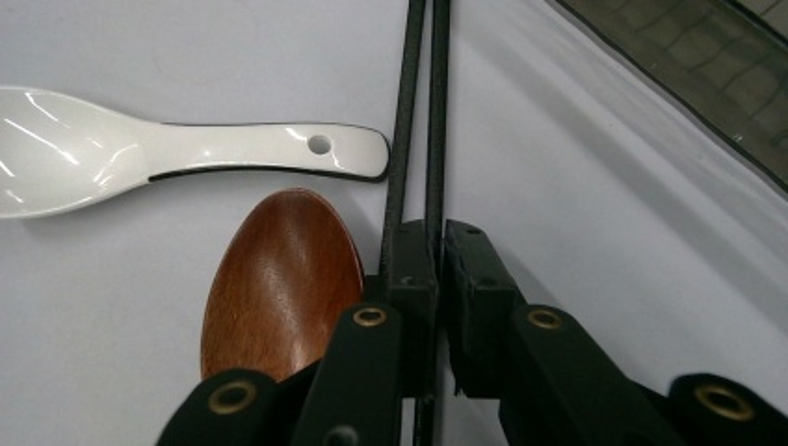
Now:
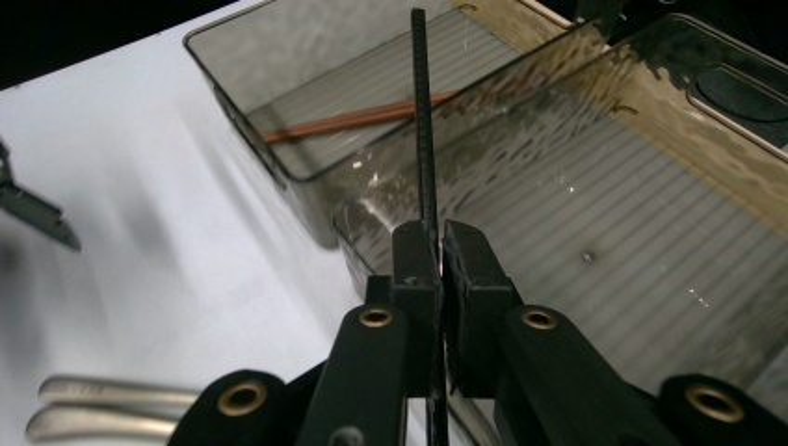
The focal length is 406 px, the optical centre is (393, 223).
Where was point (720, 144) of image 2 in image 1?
out of view
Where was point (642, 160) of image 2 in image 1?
out of view
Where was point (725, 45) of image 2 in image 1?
out of view
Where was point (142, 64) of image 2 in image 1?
out of view
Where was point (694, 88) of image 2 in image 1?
out of view
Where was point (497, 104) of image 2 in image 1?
out of view
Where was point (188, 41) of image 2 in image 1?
out of view
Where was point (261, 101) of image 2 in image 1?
out of view
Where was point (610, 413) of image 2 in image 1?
on the gripper
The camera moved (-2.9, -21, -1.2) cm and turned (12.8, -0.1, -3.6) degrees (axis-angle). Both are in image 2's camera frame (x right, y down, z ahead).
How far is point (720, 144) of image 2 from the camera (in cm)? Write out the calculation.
Match in image 1: out of view, so can't triangulate
Depth by eye ≈ 26.9 cm
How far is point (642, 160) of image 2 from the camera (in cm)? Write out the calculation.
Match in image 1: out of view, so can't triangulate
Depth by eye ≈ 28.6 cm
